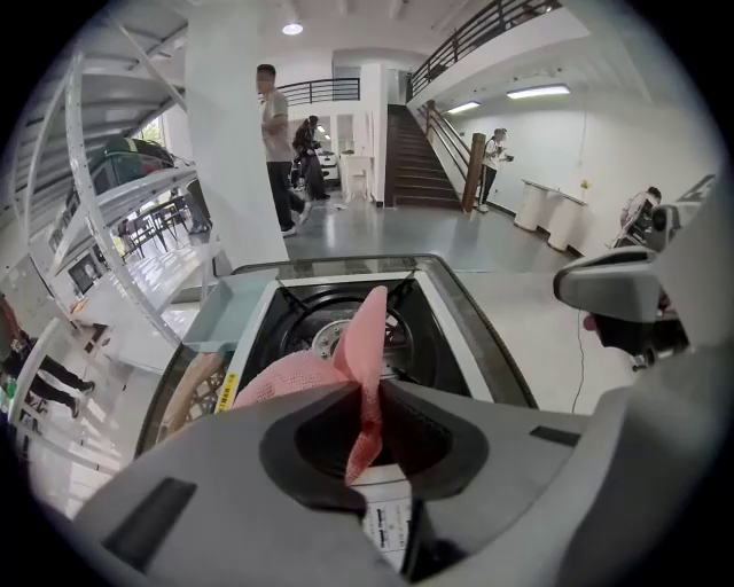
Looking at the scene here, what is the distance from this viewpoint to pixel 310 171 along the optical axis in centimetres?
264.0

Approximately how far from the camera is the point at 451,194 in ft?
8.54

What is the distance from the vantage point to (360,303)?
21.5 centimetres

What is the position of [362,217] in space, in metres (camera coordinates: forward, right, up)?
(2.129, -0.072, 1.013)

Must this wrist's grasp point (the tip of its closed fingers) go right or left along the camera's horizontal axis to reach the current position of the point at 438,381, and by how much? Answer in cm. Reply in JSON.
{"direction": "right", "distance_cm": 5.7}

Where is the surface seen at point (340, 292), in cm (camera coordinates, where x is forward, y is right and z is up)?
(22.9, -3.8, 0.3)

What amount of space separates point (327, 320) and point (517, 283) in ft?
5.53

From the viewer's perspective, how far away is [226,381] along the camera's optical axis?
133 mm

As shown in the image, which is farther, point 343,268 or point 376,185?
point 376,185

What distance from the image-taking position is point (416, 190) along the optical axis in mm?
2542

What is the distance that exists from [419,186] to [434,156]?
116.8 centimetres

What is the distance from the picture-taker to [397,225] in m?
1.90

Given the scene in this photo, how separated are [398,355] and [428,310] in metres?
0.08

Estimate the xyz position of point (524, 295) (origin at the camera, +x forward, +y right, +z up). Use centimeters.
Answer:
(126.2, 143.0, -0.3)

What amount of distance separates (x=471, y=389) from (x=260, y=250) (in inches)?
36.14

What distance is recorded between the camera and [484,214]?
2415mm

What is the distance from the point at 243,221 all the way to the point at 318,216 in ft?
5.95

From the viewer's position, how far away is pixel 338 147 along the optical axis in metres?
4.20

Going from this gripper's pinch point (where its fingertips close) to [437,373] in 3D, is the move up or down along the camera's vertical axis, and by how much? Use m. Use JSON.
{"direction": "down", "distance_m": 0.021}

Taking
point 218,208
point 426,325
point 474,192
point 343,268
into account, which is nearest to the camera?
point 426,325

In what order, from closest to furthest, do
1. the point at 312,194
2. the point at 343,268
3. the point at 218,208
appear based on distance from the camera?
1. the point at 343,268
2. the point at 218,208
3. the point at 312,194

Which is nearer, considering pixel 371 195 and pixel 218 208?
pixel 218 208

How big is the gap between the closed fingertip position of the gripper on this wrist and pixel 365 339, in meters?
0.03

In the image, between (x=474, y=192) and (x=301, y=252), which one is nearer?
(x=301, y=252)

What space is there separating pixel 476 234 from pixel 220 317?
2293 millimetres

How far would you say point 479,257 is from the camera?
1.39 metres

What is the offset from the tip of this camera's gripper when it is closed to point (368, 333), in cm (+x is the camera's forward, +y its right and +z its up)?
(1.6, -0.8, 2.5)
